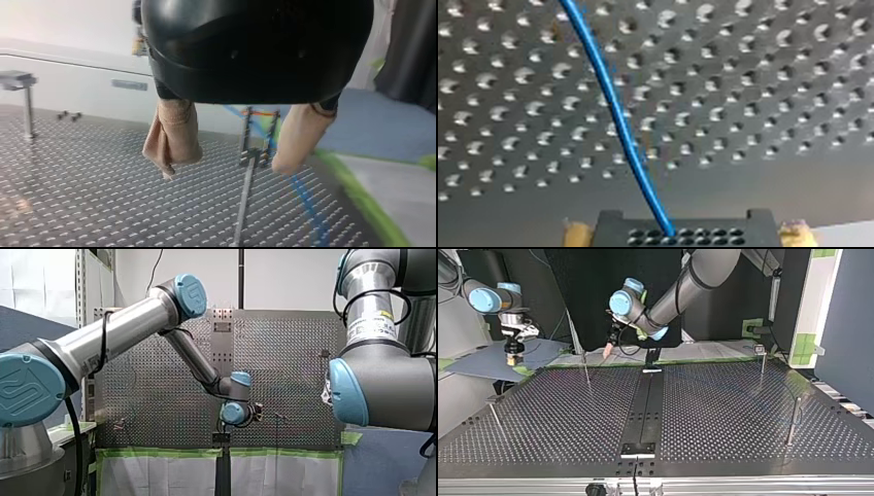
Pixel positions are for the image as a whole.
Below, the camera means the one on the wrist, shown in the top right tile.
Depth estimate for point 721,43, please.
I'd estimate 0.292 m.

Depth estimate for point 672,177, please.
I'd estimate 0.335 m.

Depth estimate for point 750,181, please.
I'd estimate 0.339 m.

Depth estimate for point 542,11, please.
I'd estimate 0.281 m.

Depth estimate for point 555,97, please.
I'd estimate 0.305 m.

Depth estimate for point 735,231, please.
I'd estimate 0.118 m.

